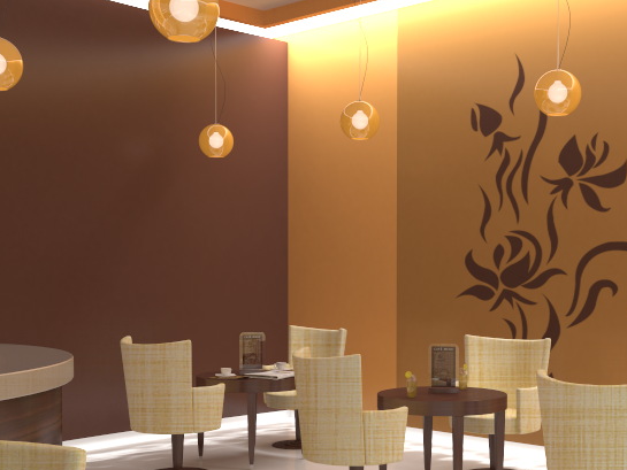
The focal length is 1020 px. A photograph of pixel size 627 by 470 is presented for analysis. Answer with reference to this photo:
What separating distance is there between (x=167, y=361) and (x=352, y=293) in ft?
9.28

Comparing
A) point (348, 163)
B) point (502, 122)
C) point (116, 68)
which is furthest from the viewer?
point (348, 163)

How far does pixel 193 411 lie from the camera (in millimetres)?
7279

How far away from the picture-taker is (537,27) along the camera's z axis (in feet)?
26.7

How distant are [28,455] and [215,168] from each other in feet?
22.5

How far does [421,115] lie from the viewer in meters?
9.06

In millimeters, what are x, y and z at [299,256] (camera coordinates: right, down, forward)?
(-133, 220, 10239)

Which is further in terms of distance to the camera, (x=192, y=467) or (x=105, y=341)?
(x=105, y=341)

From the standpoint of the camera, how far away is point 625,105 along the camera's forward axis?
7509 millimetres

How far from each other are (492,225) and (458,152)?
0.75 meters

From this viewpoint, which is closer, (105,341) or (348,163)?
(105,341)

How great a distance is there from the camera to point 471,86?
28.4 feet

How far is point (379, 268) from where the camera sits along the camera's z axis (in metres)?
9.41

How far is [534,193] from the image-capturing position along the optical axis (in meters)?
8.11

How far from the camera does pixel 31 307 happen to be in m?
8.35

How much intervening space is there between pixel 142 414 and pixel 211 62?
12.5 ft

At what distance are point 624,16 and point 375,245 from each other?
122 inches

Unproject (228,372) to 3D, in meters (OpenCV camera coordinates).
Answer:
(-0.65, 1.06, 7.89)

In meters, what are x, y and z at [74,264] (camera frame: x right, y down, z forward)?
(-1.96, 0.26, 8.68)

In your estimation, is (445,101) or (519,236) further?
(445,101)

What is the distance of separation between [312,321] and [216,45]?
2774mm

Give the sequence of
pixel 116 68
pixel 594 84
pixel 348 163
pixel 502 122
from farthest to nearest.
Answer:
pixel 348 163 > pixel 116 68 > pixel 502 122 > pixel 594 84

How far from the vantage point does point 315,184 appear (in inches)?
397
